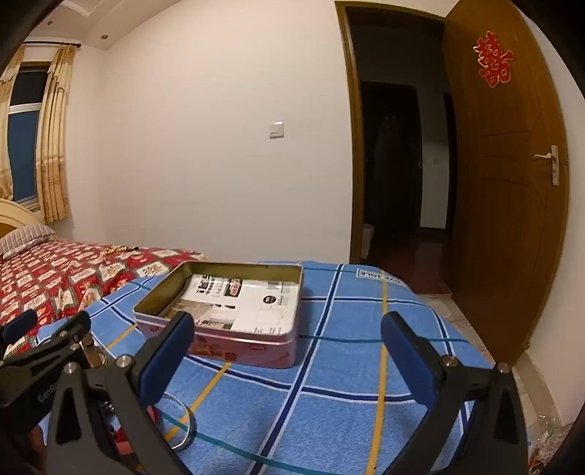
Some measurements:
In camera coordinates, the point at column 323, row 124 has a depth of 1141 millimeters.
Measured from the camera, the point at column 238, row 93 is 1159 millimeters away.
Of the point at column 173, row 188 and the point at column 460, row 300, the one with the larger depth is the point at column 173, row 188.
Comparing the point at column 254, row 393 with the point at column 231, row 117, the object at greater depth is the point at column 231, row 117.
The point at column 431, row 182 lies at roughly 2424 millimeters from the camera.
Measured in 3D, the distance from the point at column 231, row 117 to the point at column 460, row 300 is 1922 millimeters.
